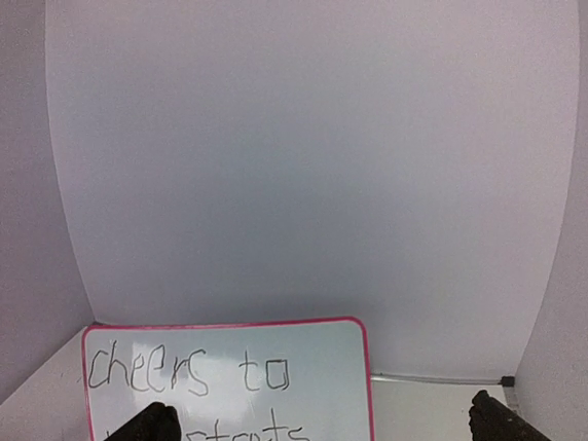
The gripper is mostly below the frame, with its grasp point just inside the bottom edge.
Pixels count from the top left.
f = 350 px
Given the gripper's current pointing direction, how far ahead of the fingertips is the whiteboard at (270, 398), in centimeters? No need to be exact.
about 25 centimeters
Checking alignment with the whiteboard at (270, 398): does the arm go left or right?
left
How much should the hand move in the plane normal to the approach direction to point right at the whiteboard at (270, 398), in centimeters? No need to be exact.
7 centimeters to the left, 30 centimeters down
